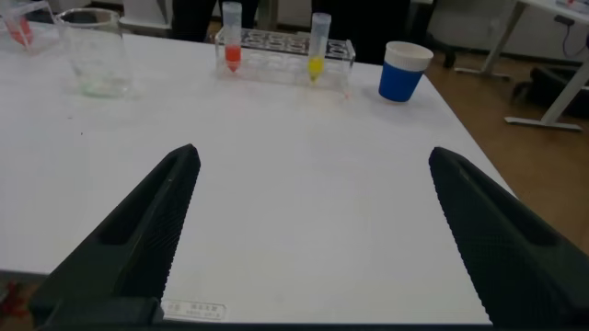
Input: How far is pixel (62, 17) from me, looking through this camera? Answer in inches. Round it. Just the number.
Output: 16
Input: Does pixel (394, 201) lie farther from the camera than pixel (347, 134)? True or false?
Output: false
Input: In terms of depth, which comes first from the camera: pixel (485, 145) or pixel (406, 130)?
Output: pixel (406, 130)
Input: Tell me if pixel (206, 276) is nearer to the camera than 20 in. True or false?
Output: true
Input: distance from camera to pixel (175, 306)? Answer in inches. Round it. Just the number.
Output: 9
